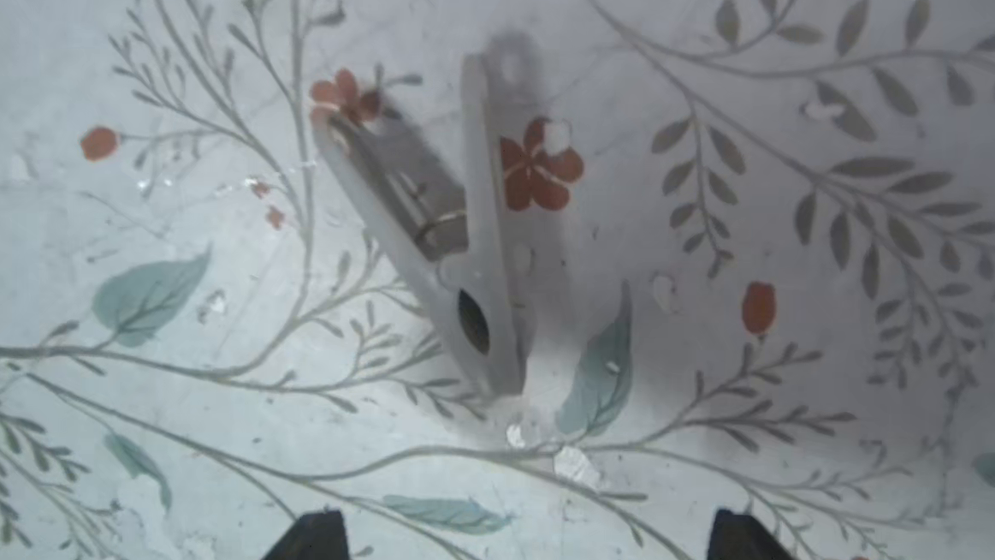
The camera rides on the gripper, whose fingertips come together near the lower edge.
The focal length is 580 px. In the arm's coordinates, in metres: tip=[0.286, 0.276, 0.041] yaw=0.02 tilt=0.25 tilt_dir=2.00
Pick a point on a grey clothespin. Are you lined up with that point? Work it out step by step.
Grey clothespin: at (474, 227)
Going straight down, the gripper lands at: (540, 458)
Gap right in the image ≈ -0.012 m
Gap up in the image ≈ 0.046 m
Image right, in the arm's axes = (cos(yaw), sin(yaw)) = (cos(0.02), sin(0.02)) = (1.000, 0.020)
Image up, in the arm's axes = (-sin(yaw), cos(yaw)) = (-0.020, 1.000)
Move = gap right · image right + gap up · image up = -0.012 · (1.000, 0.020) + 0.046 · (-0.020, 1.000) = (-0.013, 0.046) m
New position = tip + move = (0.286, 0.276) + (-0.013, 0.046) = (0.273, 0.322) m
Distance to move = √((-0.013)² + 0.046²) = 0.048 m
Lined up (within 0.02 m)? 0.048 ≥ 0.02, so no
